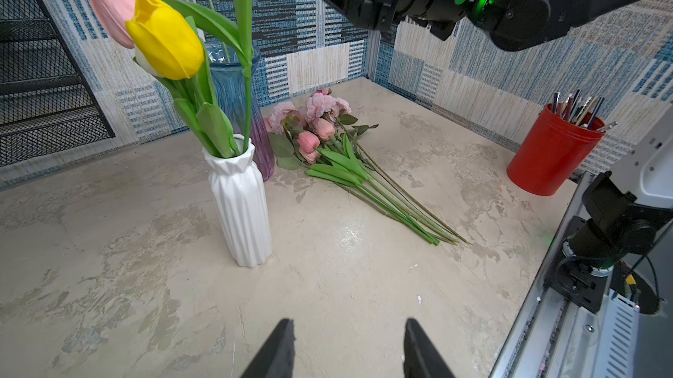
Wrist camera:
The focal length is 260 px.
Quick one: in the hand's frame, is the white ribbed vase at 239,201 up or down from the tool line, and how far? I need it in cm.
6.0 down

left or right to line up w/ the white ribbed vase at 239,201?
left

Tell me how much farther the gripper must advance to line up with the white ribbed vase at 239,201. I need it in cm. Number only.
19.3

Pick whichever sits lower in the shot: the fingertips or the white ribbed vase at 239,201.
the fingertips

